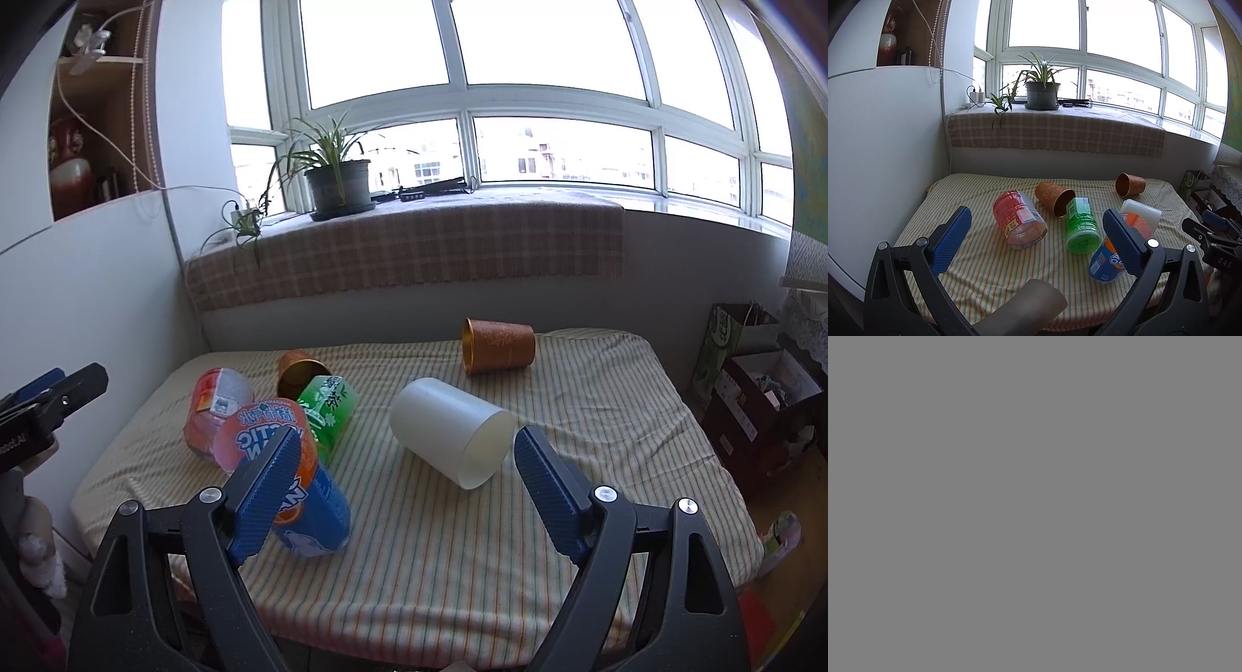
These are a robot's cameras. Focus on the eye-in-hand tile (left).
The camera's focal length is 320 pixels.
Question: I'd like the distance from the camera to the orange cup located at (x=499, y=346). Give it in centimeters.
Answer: 36.6

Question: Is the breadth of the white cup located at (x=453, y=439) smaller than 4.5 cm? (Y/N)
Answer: N

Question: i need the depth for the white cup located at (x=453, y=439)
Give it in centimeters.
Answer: 22.8

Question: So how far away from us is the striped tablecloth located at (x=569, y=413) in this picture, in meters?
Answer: 0.306

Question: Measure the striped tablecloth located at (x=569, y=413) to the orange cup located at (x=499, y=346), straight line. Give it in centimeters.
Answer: 11.5

